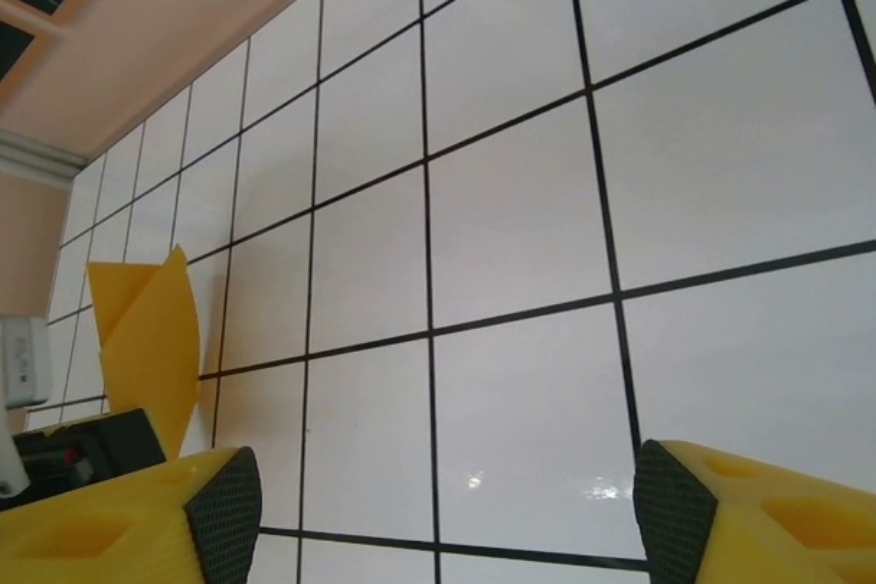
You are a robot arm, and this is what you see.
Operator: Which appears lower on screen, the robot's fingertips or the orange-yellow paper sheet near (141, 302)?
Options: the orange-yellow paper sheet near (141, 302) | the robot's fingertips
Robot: the robot's fingertips
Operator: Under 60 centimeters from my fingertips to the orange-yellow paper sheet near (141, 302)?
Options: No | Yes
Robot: Yes
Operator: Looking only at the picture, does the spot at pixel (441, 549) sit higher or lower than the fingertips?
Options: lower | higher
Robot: lower
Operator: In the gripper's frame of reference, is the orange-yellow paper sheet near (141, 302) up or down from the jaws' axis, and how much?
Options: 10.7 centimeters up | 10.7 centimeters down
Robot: 10.7 centimeters down
